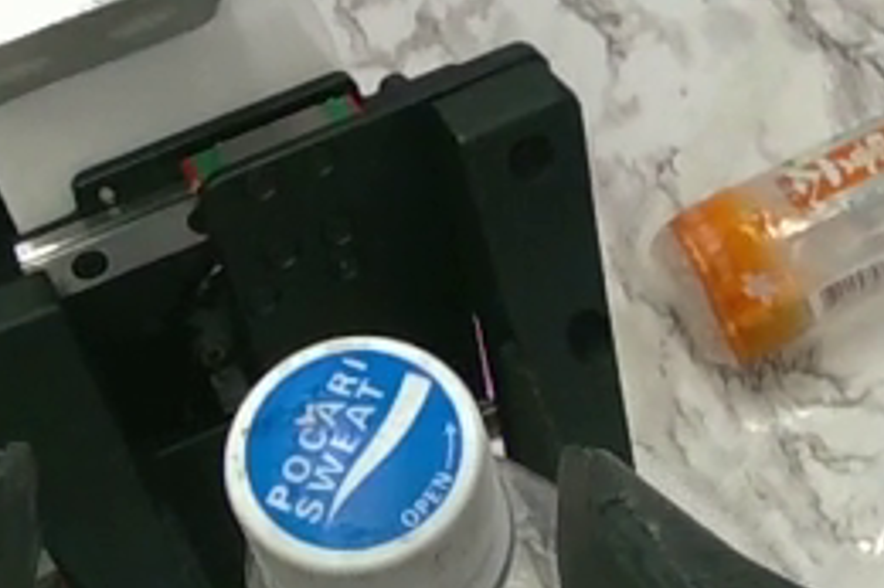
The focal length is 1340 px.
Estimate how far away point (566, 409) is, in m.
0.220
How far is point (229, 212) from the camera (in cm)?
21.1
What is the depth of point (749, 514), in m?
0.519
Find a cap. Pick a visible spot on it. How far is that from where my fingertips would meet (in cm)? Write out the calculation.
Where the fingertips would meet: at (291, 480), depth ~ 14.9 cm
Cap: at (368, 497), depth ~ 14.6 cm
Forward = object depth - fingertip depth = 14.6 - 14.9 = -0.3 cm
Right of the fingertips ~ 0.9 cm
Down from the fingertips ~ 0.2 cm
Straight-line distance = sqrt(forward**2 + right**2 + down**2) = sqrt((-0.3)**2 + 0.9**2 + 0.2**2) = 1.0 cm
